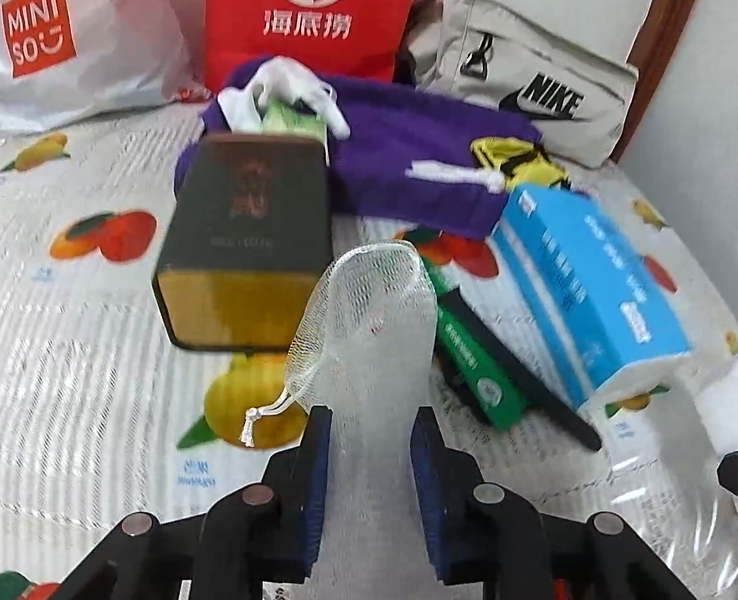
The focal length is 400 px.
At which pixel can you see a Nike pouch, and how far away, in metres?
(533, 80), 0.409 metres

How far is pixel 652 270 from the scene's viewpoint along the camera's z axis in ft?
1.15

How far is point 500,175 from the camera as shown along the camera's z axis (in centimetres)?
33.0

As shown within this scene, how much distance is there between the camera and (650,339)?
189 mm

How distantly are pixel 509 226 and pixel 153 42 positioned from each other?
0.39 m

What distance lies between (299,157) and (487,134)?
11.95 inches

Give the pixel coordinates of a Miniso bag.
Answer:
[65,9]

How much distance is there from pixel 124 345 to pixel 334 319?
0.14m

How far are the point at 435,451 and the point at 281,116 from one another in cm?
28.6

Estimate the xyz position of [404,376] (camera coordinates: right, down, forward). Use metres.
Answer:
(0.010, 0.021, 0.106)

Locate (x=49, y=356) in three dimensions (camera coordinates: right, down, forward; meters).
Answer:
(-0.176, 0.029, 0.166)

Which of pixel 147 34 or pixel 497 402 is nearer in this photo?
pixel 497 402

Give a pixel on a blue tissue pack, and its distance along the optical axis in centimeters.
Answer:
(591, 282), 21.2 centimeters

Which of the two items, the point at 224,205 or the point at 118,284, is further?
the point at 118,284

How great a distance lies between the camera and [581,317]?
212 millimetres

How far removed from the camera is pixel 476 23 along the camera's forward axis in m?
0.39

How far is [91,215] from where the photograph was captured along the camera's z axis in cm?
23.8

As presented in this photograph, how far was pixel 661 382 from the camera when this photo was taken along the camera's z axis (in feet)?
0.81

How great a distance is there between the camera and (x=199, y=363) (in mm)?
189

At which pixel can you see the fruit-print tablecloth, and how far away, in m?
[52,360], 0.165 m

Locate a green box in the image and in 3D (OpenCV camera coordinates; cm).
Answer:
[474,347], at (6.1, 2.7, 22.2)

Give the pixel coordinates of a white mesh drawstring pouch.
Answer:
(370,321)

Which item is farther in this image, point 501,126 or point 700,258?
point 700,258
